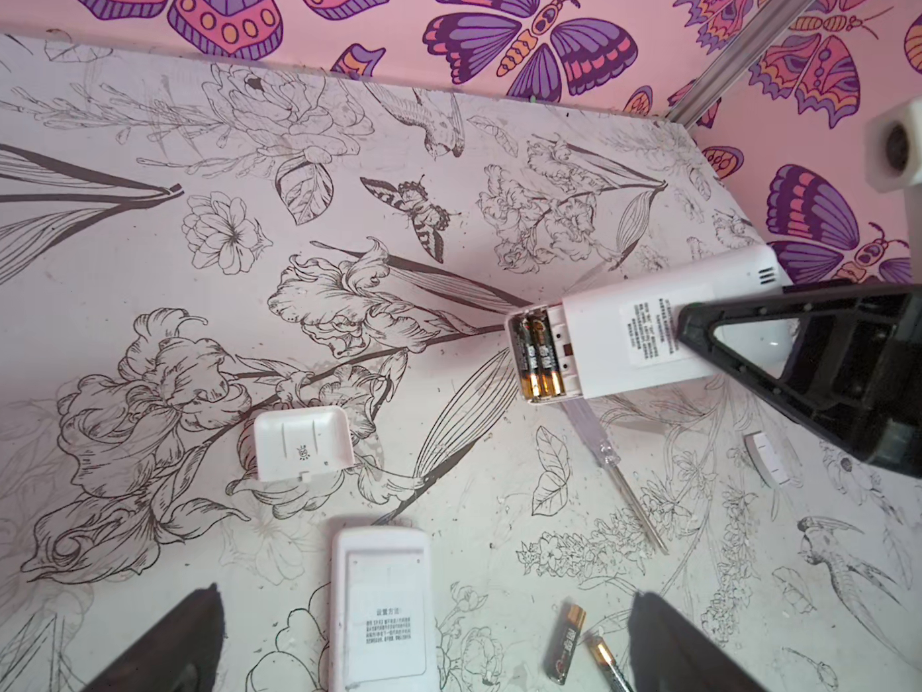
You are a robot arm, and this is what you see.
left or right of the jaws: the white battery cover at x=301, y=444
left

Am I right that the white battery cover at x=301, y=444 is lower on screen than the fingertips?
no

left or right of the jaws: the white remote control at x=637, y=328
right

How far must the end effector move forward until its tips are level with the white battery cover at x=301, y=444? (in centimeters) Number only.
16

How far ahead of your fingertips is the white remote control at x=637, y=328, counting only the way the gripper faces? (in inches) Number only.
6

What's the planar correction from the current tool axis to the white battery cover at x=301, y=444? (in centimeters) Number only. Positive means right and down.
-7, 7

